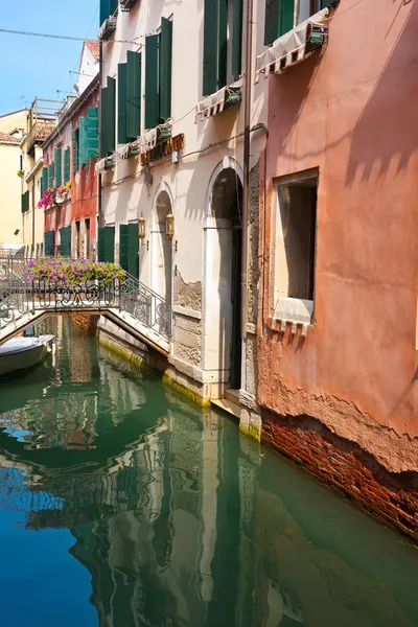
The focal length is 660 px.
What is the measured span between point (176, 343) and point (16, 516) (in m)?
5.47

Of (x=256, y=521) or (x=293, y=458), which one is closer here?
(x=256, y=521)

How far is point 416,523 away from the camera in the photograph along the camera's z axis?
15.5ft

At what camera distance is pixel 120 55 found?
13.9 metres

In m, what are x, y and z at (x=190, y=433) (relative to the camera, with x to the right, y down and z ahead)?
(-0.22, 1.46, 8.05)

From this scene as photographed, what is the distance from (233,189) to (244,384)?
111 inches

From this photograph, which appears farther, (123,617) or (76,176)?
(76,176)

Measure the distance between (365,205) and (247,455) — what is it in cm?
313

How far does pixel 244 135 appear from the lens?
7.87 m

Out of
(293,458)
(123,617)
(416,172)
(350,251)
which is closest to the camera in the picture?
(123,617)

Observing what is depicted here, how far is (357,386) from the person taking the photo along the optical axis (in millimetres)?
5473

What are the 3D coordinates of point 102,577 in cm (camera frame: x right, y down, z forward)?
(-71, 177, 443)

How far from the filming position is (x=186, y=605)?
4.09 meters

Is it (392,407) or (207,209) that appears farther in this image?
(207,209)

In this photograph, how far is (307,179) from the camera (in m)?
6.49

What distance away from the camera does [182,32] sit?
1011cm

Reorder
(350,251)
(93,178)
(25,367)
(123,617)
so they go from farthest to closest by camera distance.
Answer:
(93,178), (25,367), (350,251), (123,617)

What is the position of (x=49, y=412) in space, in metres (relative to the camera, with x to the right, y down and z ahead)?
(-2.24, 1.39, 9.25)

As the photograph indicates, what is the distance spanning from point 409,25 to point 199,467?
14.6 ft

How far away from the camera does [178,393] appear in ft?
33.9

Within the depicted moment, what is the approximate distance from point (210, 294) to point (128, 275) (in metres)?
1.97

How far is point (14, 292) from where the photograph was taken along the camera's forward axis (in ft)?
32.2

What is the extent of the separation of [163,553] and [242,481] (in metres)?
1.69
